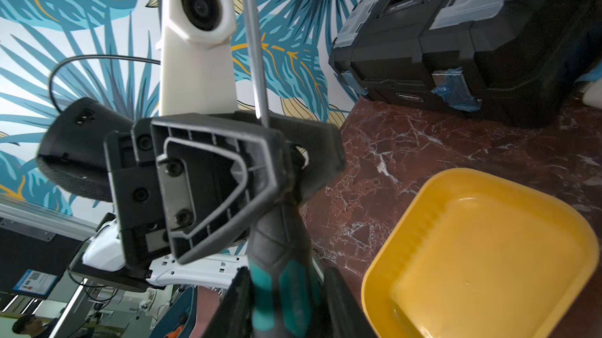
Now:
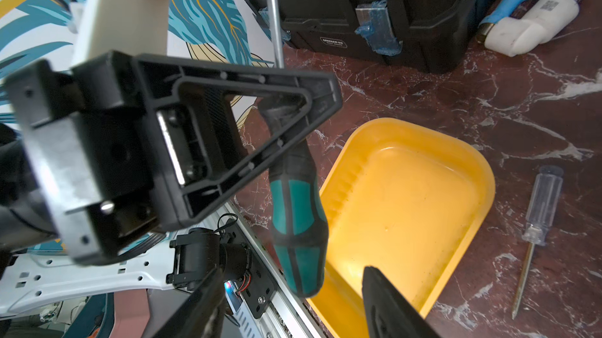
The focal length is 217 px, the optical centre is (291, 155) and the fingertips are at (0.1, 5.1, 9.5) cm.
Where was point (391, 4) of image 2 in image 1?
[467, 71]
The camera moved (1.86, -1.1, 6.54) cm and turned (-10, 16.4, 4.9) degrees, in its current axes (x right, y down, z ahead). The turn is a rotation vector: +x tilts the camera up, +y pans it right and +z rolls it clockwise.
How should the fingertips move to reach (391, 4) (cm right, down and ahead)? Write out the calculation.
Match in image 1: (467, 71)
Lens distortion: small, but non-square pixels can throw off triangulation
Estimated depth ≈ 23.2 cm
Right of the camera ≈ 10.7 cm
Down from the camera ≈ -15.1 cm
From the fingertips = (right, down, depth) − fingertips = (10.7, -15.1, 23.2) − (0.1, 5.1, 9.5) = (10.6, -20.2, 13.7) cm
Is that point where the fingertips would close? no
